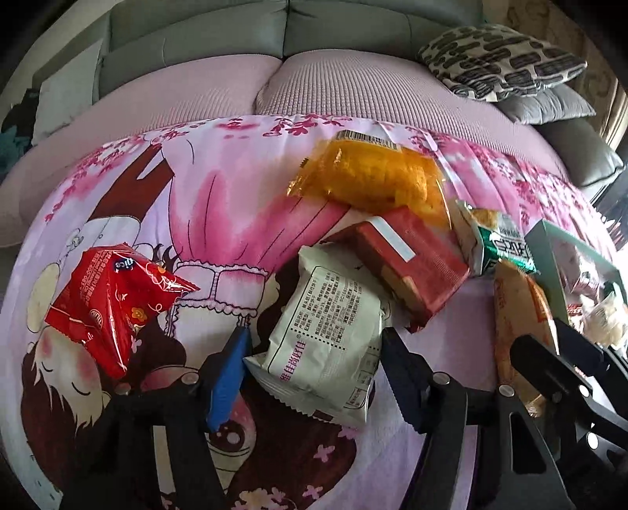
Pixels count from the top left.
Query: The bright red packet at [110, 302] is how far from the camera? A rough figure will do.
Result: 3 inches.
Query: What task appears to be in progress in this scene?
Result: Picking up and sorting snack packets
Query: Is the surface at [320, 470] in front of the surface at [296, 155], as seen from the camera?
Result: Yes.
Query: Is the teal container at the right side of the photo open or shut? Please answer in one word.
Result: Open
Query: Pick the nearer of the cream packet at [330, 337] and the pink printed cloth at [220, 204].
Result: The cream packet.
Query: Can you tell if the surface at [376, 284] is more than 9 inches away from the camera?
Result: No.
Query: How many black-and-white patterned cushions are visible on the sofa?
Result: There is one black-and-white patterned cushion on the sofa.
